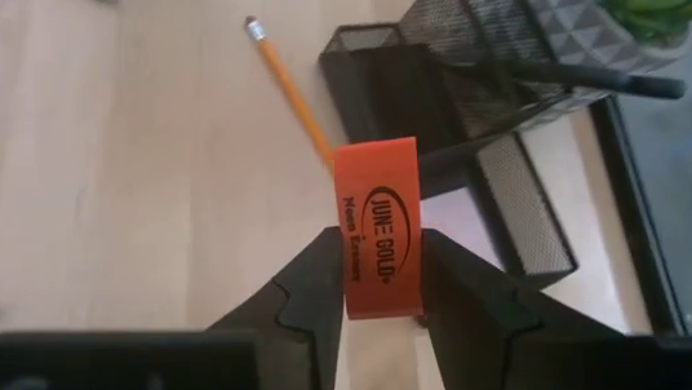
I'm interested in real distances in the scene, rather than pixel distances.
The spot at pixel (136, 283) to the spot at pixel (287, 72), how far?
About 0.166 metres, straight-line.
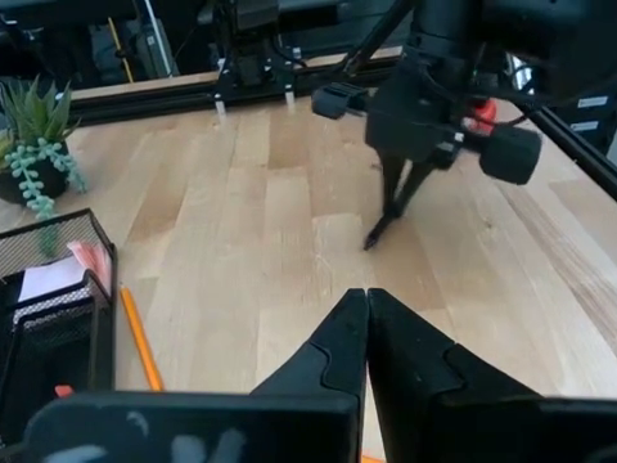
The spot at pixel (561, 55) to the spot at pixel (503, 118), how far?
About 0.296 metres, straight-line.
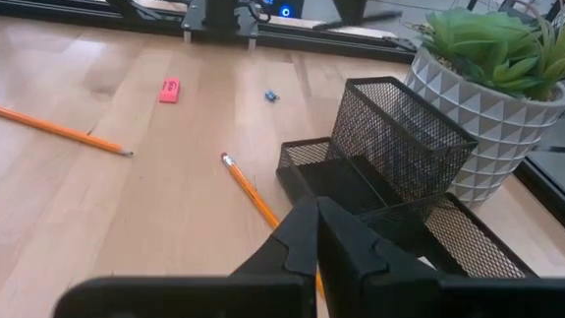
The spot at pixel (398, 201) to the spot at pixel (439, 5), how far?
About 4.867 metres, straight-line.
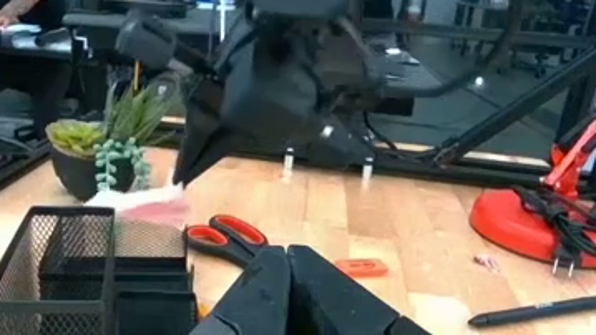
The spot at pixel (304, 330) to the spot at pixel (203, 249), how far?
About 0.419 metres, straight-line.
